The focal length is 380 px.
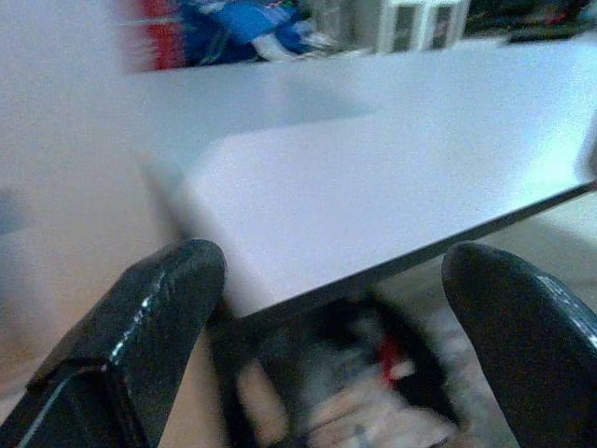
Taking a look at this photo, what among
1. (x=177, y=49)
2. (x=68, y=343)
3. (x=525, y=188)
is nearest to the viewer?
(x=68, y=343)

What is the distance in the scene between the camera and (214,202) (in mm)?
324

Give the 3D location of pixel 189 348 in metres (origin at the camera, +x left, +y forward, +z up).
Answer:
(0.026, 0.087, -0.029)

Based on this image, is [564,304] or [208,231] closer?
[564,304]

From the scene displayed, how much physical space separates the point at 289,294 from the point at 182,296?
16.2 centimetres

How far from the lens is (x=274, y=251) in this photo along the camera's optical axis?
273 millimetres

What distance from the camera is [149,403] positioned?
0.07 metres

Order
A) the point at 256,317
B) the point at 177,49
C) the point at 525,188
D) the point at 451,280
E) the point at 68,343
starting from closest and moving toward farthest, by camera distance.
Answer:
the point at 68,343 < the point at 451,280 < the point at 256,317 < the point at 525,188 < the point at 177,49

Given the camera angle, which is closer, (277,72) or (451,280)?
(451,280)

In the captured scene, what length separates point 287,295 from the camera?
0.24 m

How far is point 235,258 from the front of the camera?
0.870 feet

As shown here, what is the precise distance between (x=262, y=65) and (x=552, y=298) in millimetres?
924

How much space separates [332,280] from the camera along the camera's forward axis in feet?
0.81

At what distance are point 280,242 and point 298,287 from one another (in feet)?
0.16

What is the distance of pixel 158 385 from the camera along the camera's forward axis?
69mm

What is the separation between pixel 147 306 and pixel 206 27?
3.241ft

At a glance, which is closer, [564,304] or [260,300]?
[564,304]

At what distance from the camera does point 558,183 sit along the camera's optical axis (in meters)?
0.38

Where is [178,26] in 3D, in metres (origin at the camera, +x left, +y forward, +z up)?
(0.294, 0.894, 0.466)

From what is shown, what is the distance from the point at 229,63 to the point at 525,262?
97.3cm

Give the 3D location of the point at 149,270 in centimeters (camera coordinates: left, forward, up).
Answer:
(3.0, 7.4, -0.9)

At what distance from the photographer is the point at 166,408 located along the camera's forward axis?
7.4 centimetres
